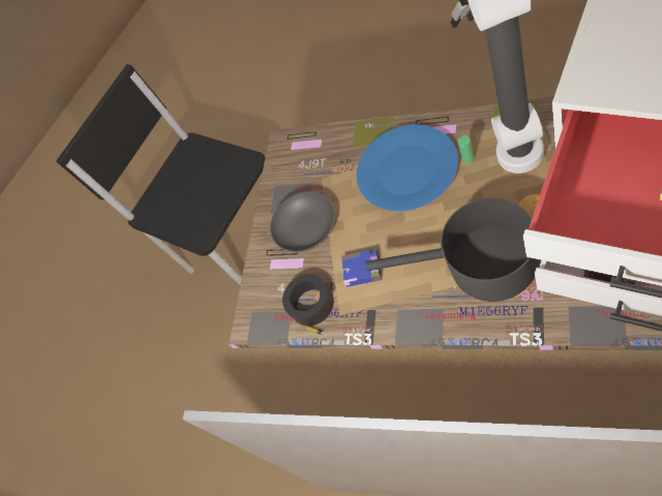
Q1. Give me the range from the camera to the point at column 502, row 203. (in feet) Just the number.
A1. 4.8

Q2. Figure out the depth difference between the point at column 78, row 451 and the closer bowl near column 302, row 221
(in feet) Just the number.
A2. 2.9

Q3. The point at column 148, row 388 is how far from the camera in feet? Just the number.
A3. 8.7

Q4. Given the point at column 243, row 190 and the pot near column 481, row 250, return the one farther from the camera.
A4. point at column 243, row 190

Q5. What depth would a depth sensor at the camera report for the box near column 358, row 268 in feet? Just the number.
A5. 5.2

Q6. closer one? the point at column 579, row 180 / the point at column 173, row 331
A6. point at column 579, row 180

